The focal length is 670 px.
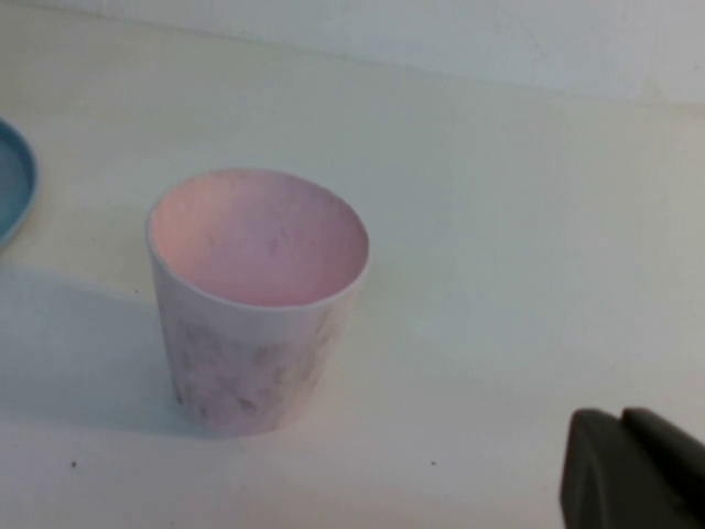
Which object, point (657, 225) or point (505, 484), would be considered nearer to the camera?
point (505, 484)

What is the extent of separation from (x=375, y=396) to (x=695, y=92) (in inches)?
17.11

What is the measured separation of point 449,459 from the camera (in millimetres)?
280

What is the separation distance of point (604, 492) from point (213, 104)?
388 mm

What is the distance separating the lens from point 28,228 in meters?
0.322

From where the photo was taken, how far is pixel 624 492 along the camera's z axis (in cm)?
8.7

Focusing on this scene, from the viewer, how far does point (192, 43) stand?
0.479 m

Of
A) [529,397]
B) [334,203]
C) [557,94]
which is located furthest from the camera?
[557,94]

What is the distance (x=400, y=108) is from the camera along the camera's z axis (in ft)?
1.568

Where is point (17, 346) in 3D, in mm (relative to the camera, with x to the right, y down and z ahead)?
(-137, 28, 277)

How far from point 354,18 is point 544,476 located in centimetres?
36.1

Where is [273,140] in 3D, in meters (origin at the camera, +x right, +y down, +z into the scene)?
(-0.048, -0.086, 0.418)

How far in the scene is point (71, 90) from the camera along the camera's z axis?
0.409m

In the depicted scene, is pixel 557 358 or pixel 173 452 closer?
pixel 173 452

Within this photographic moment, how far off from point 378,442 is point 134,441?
0.318 ft

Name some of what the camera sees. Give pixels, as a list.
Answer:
- pink plastic cup (259, 297)

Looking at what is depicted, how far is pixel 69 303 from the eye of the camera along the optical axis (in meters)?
0.296

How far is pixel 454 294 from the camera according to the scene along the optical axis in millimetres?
350
